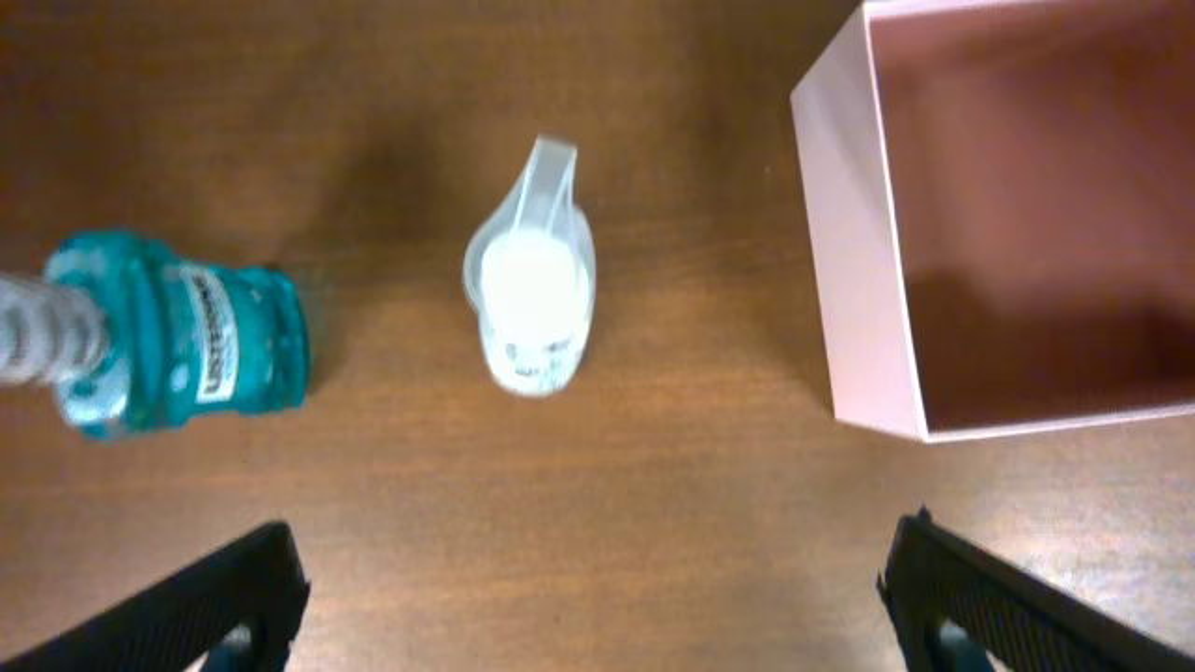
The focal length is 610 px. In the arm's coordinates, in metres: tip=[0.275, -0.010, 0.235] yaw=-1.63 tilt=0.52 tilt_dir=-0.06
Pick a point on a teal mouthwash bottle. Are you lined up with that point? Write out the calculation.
Teal mouthwash bottle: pixel (159, 336)
Going straight down, the gripper lands at: (596, 427)
Error right in the picture ≈ -0.160 m
Error up in the picture ≈ 0.041 m
Picture right, in the arm's axes = (cos(yaw), sin(yaw)) = (cos(-1.63), sin(-1.63)) = (-0.059, -0.998)
Picture up, in the arm's axes = (-sin(yaw), cos(yaw)) = (0.998, -0.059)
Move = error right × picture right + error up × picture up = -0.160 × (-0.059, -0.998) + 0.041 × (0.998, -0.059) = (0.050, 0.157) m
Target = tip + move = (0.275, -0.010) + (0.050, 0.157) = (0.325, 0.147) m
Distance to move = √(0.050² + 0.157²) = 0.165 m
Lined up (within 0.02 m)? 0.165 ≥ 0.02, so no
